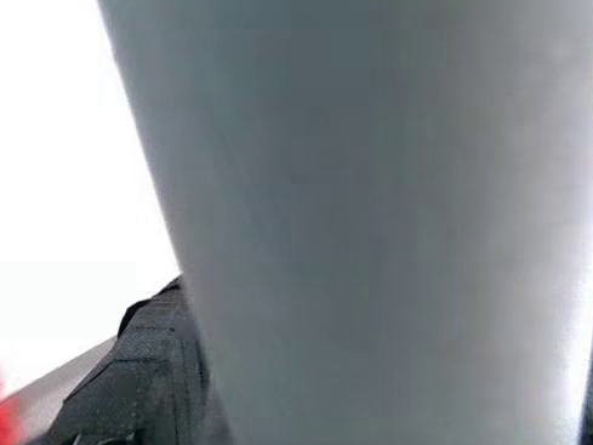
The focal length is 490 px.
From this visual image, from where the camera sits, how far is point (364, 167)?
1.45 inches

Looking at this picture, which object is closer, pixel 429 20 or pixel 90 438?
pixel 429 20

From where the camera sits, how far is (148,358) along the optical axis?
67mm

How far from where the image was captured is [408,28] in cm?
3.3

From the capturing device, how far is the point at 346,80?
0.04m

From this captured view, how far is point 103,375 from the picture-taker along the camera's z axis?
2.57 inches

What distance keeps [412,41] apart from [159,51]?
0.02 metres

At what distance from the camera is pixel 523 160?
0.04 m

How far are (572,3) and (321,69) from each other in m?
0.02

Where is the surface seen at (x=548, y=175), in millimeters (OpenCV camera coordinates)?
(20, -4, 38)

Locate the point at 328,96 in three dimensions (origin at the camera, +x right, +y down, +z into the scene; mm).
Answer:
(2, -9, 35)

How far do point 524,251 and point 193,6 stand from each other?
3.3 cm

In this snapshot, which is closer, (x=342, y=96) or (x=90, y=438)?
(x=342, y=96)

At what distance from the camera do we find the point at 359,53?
0.111 feet

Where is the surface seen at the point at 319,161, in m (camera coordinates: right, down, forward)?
(0.002, -0.005, 0.037)

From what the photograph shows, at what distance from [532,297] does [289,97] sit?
0.03 metres

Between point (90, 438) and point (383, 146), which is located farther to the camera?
point (90, 438)

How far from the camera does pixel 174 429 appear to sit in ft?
0.22

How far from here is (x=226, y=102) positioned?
3.8 centimetres
